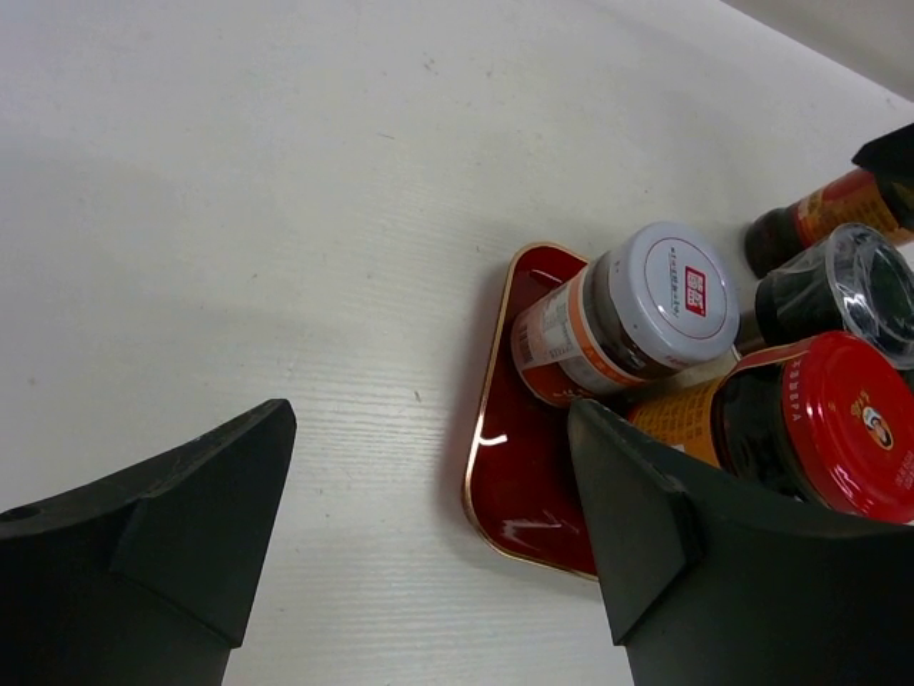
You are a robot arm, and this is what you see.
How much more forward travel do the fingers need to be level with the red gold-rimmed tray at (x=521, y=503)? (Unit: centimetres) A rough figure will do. 3 centimetres
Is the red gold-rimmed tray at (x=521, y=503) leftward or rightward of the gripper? right
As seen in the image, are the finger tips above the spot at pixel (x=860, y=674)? yes
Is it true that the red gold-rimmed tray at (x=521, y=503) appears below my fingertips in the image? yes
